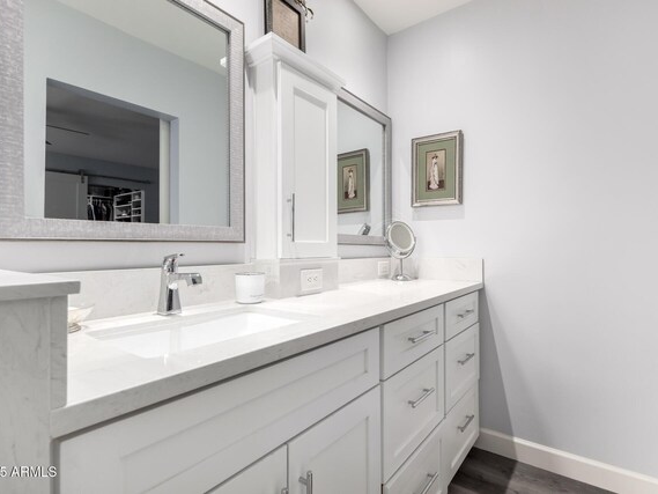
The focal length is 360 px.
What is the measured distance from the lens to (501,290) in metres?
1.84

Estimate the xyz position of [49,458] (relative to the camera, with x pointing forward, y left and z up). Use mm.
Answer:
(432, 325, -246)

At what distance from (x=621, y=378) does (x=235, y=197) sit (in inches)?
71.4

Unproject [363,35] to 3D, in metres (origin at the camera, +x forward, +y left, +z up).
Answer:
(2.09, -0.21, 1.24)

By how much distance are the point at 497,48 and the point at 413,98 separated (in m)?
0.51

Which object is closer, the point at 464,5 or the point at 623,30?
the point at 623,30

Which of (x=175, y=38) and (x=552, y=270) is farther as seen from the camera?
(x=552, y=270)

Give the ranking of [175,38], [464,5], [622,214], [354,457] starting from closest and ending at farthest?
[354,457] → [175,38] → [622,214] → [464,5]

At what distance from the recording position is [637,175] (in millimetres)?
1493

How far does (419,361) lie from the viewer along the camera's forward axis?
1.23m

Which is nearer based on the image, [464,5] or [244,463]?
[244,463]

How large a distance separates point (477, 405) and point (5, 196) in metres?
2.01

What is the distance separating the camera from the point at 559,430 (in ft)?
5.46

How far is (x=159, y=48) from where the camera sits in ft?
3.69

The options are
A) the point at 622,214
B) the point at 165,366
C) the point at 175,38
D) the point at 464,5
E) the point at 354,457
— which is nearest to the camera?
the point at 165,366

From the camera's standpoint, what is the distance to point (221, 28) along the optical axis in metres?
1.27

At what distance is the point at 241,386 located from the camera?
2.08ft

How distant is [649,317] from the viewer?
57.8 inches

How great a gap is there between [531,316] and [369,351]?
1197mm

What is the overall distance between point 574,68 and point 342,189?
1247 millimetres

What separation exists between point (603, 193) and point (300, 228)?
1376 millimetres

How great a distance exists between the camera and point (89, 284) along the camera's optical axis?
0.94 metres

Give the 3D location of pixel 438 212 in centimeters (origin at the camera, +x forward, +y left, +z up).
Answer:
(207, -65, 20)
